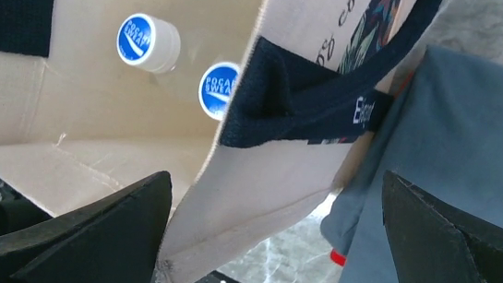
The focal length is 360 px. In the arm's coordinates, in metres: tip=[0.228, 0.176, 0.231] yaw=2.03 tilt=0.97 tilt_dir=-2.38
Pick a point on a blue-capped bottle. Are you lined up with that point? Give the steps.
Blue-capped bottle: at (211, 72)
Going straight down, the gripper lands at: (369, 162)
Offset right in the picture ≈ -0.042 m
Offset up in the picture ≈ 0.051 m
Picture right, in the arm's axes = (cos(yaw), sin(yaw)) = (cos(2.03), sin(2.03)) = (-0.443, 0.896)
Picture up, in the arm's axes = (-sin(yaw), cos(yaw)) = (-0.896, -0.443)
Move = offset right × picture right + offset up × picture up = -0.042 × (-0.443, 0.896) + 0.051 × (-0.896, -0.443) = (-0.027, -0.060) m
New position = tip + move = (0.228, 0.176) + (-0.027, -0.060) = (0.201, 0.116) m
Length of the move = √((-0.027)² + (-0.060)²) = 0.066 m
Lined up (within 0.02 m)? 0.066 ≥ 0.02, so no
